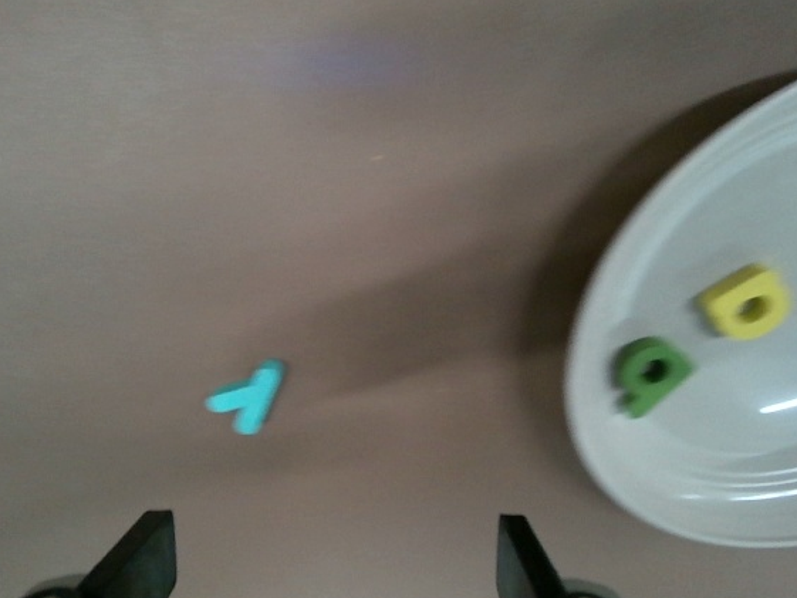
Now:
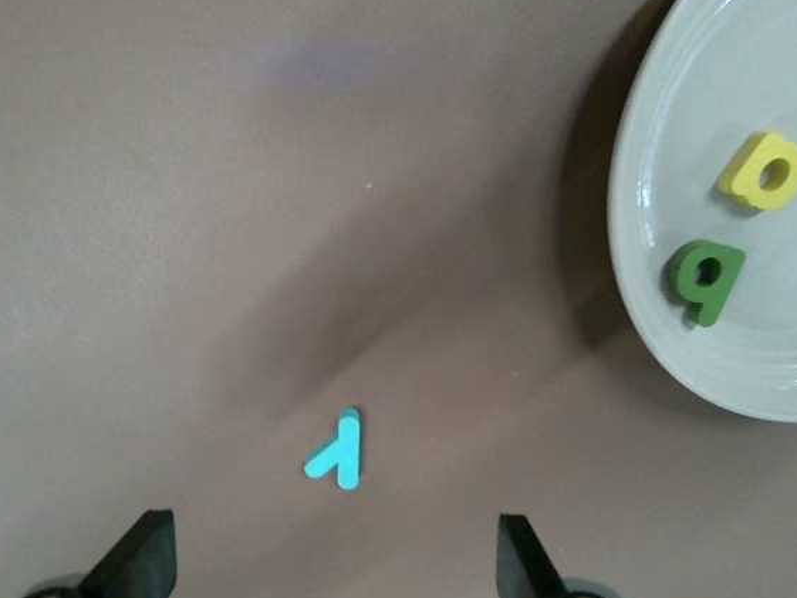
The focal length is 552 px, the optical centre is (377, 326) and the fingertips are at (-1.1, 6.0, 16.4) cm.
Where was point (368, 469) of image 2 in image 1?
[272, 422]
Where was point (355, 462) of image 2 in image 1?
[261, 412]
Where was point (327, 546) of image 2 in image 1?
[203, 476]
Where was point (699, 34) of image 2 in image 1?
[752, 150]
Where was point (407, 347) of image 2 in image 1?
[352, 326]
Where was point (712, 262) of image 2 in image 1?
[663, 363]
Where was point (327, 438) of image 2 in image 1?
[241, 381]
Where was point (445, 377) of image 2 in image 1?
[377, 366]
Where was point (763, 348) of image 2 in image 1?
[669, 455]
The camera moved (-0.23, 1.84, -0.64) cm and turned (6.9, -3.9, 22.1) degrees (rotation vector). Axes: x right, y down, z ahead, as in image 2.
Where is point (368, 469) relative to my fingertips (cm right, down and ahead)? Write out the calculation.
Same point in image 1: (272, 422)
Lens distortion: small
Corrected for the turn = (272, 422) rotated by (-6.9, 3.9, -22.1) degrees = (364, 516)
Shift in y = 516 - 469 = 47 px
Pixels from centre = 516 - 326 = 190 px
Depth = (focal length · move down - pixels from centre · move ahead) / shift = (552 · 1.84 - 190 · (-0.64)) / 47 = (1015.68 - (-121.6)) / 47 = 1137.28 / 47 = 24.2 cm
Right of the camera = (x - centre x) · depth / focal length = (368 - 377) · 24.2 / 552 = -0.4 cm
Down from the camera = (y - centre y) · depth / focal length = (469 - 326) · 24.2 / 552 = 6.3 cm
Offset = (right, down, depth) - fingertips = (-0.4, 6.3, 24.2) - (-1.1, 6.0, 16.4) = (0.7, 0.3, 7.8) cm
Would closing now pinch that exact spot? no
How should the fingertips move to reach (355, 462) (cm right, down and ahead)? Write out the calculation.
Same point in image 1: (261, 412)
Lens distortion: small
Corrected for the turn = (261, 412) rotated by (-6.9, 3.9, -22.1) degrees = (350, 510)
Shift in y = 510 - 462 = 48 px
Pixels from centre = 510 - 326 = 184 px
Depth = (focal length · move down - pixels from centre · move ahead) / shift = (552 · 1.84 - 184 · (-0.64)) / 48 = (1015.68 - (-117.76)) / 48 = 1133.44 / 48 = 23.6 cm
Right of the camera = (x - centre x) · depth / focal length = (355 - 377) · 23.6 / 552 = -0.9 cm
Down from the camera = (y - centre y) · depth / focal length = (462 - 326) · 23.6 / 552 = 5.8 cm
Offset = (right, down, depth) - fingertips = (-0.9, 5.8, 23.6) - (-1.1, 6.0, 16.4) = (0.2, -0.2, 7.2) cm
Would closing now pinch that exact spot? no
